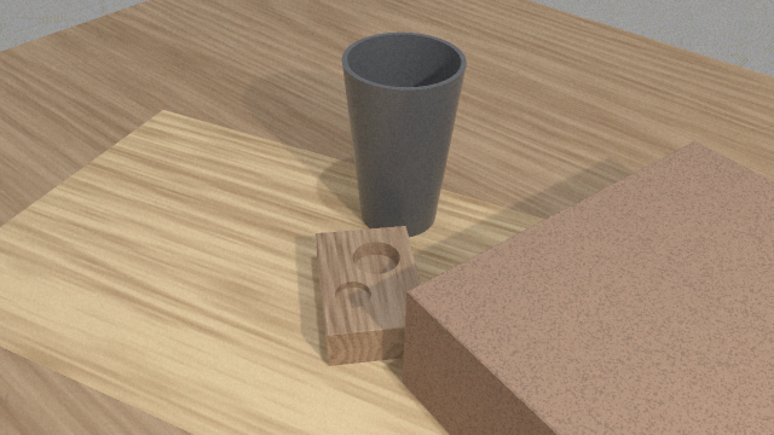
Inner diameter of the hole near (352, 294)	2cm
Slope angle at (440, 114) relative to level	84°
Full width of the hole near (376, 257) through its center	3cm
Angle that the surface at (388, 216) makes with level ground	84°
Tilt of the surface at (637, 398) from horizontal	0°
